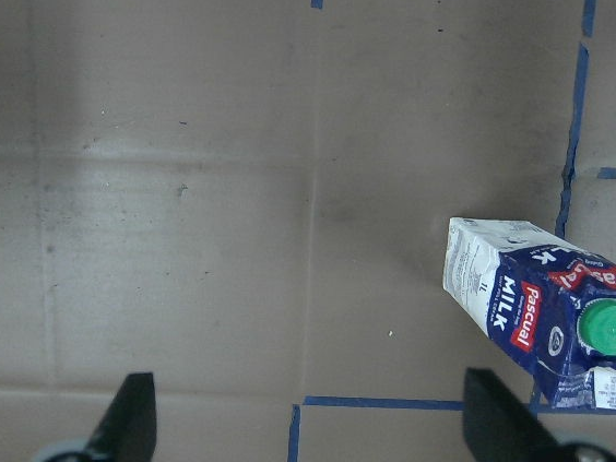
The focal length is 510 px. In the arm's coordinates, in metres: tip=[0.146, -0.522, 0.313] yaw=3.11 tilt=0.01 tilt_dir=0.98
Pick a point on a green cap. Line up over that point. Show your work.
Green cap: pixel (597, 319)
Where the gripper would land: (286, 226)
Error right in the image ≈ 0.172 m
Error up in the image ≈ -0.028 m
Image right, in the arm's axes = (cos(yaw), sin(yaw)) = (cos(3.11), sin(3.11)) = (-1.000, 0.032)
Image up, in the arm's axes = (-sin(yaw), cos(yaw)) = (-0.032, -1.000)
Move = error right × image right + error up × image up = 0.172 × (-1.000, 0.032) + (-0.028) × (-0.032, -1.000) = (-0.171, 0.034) m
New position = tip + move = (0.146, -0.522) + (-0.171, 0.034) = (-0.025, -0.488) m
Distance to move = √((-0.171)² + 0.034²) = 0.174 m
Lined up before the move (within 0.02 m)? 0.174 ≥ 0.02, so no
